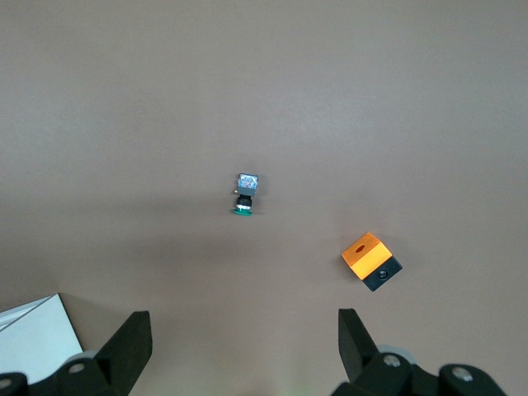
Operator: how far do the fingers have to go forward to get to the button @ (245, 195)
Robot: About 0.444 m.
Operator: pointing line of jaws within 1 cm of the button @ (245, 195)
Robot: Nope.
